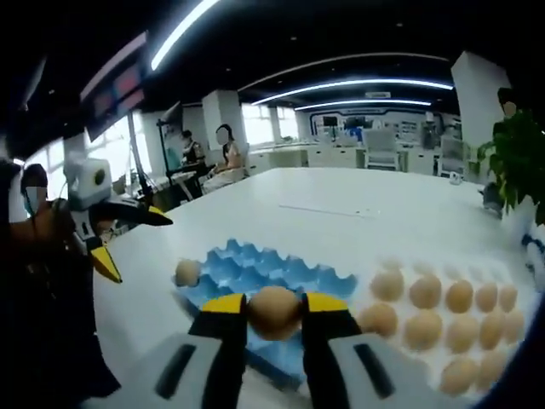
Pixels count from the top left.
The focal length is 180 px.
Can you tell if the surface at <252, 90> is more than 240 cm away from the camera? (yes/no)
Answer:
Yes.
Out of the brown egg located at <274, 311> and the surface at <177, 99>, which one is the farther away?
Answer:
The surface at <177, 99>, by depth.
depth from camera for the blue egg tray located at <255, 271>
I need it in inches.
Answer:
The depth is 9.1 in.
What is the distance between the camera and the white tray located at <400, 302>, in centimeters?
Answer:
That's 13.5 cm.
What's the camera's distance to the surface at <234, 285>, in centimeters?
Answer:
The camera is 20.8 cm from the surface at <234, 285>.
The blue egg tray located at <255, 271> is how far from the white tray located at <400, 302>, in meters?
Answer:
I'd say 0.185 m.
